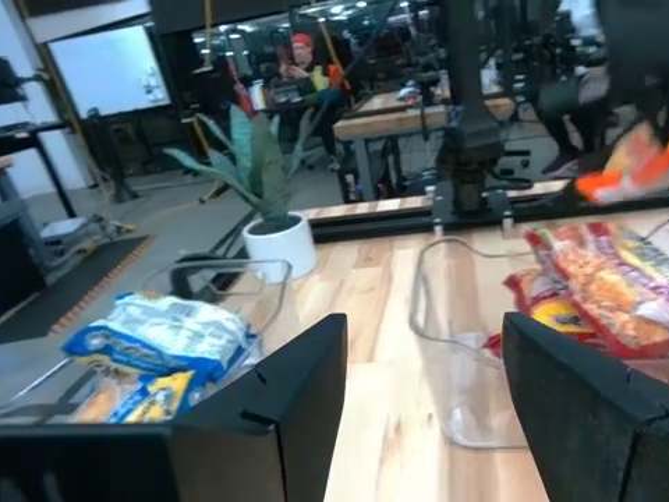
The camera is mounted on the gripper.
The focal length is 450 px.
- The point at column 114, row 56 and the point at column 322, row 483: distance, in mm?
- I get 5809 millimeters.
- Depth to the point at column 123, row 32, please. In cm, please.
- 492 centimeters.
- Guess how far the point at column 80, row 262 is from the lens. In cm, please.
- I'd estimate 360 centimeters.
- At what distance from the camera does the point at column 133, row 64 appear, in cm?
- 502 centimeters from the camera.
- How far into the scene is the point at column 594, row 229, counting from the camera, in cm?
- Depth: 37 centimeters.
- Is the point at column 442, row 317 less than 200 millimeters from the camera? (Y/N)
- N
